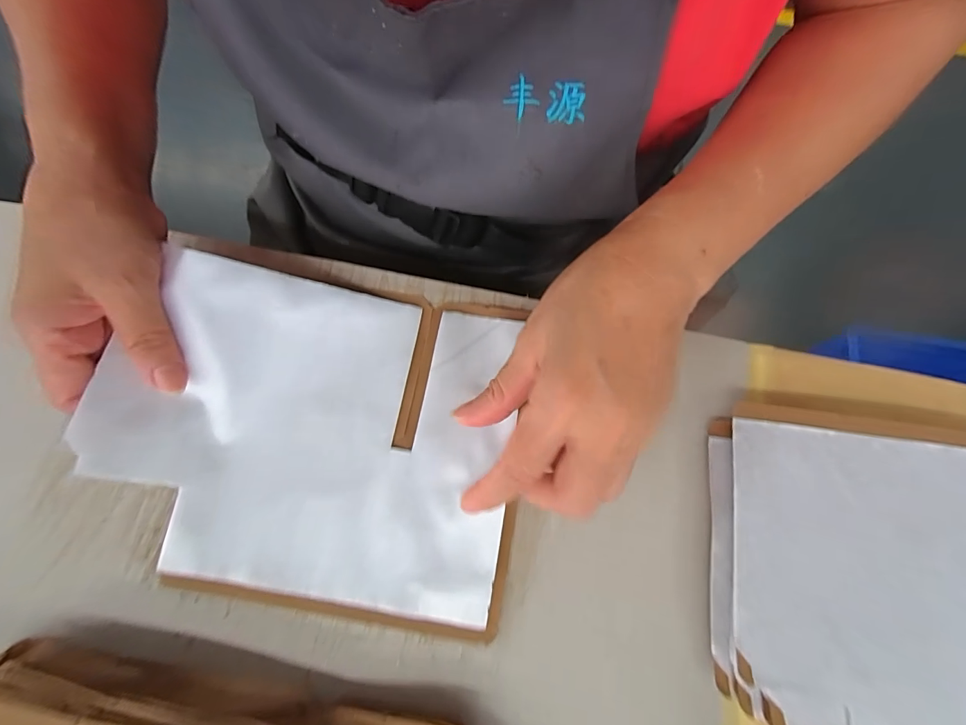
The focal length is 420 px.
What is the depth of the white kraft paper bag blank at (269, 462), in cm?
23.6
